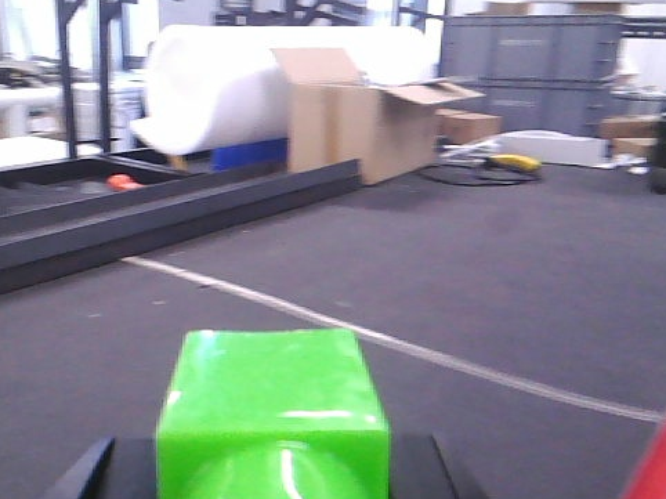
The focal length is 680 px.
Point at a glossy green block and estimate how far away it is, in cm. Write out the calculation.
Pixel: (274, 434)
Edge pixels: (159, 491), (387, 487)
Size in pixels = √((387 − 159)² + (491 − 487)²) = 228 px
Real size ≈ 3.2 cm
Depth = focal length × real size ÷ size in pixels = 680 × 3.2 ÷ 228 = 9.5 cm
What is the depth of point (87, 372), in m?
0.827
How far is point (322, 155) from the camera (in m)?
1.721
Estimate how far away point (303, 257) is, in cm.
124.6
